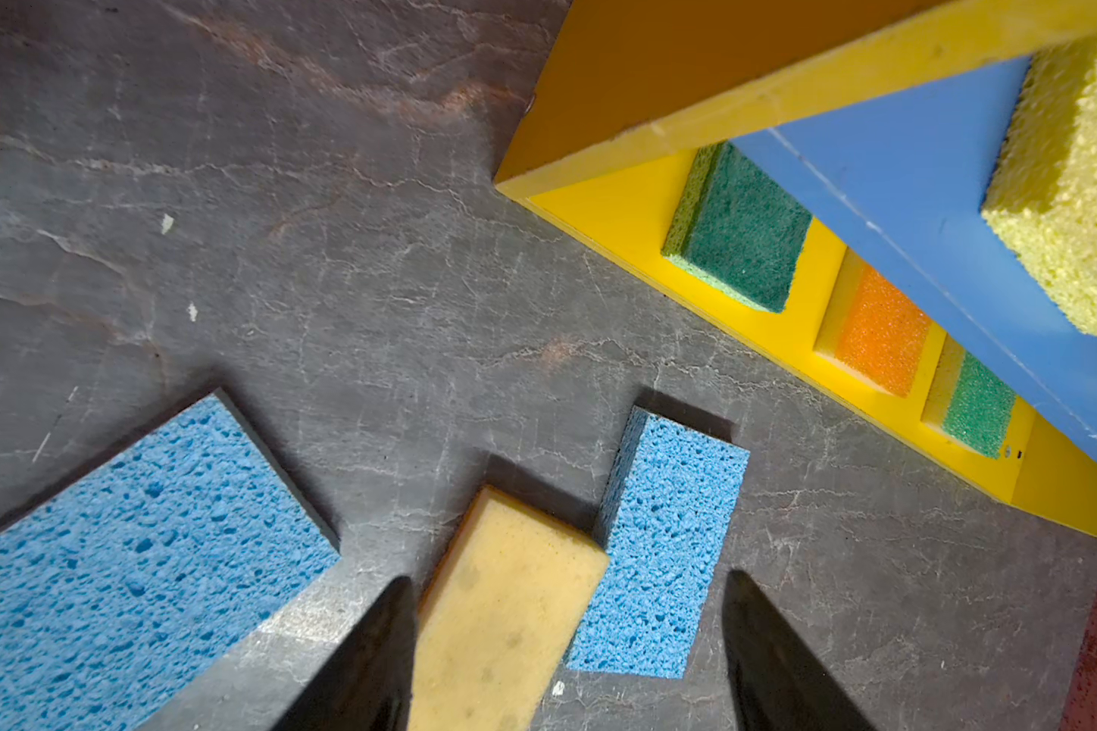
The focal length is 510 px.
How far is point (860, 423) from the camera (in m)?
0.353
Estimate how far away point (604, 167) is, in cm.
15.2
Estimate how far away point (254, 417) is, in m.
0.191
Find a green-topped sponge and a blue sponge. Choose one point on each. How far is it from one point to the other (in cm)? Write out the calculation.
Green-topped sponge: pixel (739, 226), depth ≈ 24.8 cm
Blue sponge: pixel (52, 637), depth ≈ 15.9 cm
Offset in the image plane ≈ 27.8 cm
Depth offset = 24.8 - 15.9 = 8.9 cm
Distance = √(offset in the image plane² + depth offset²) = √(27.8² + 8.9²) = 29.2 cm
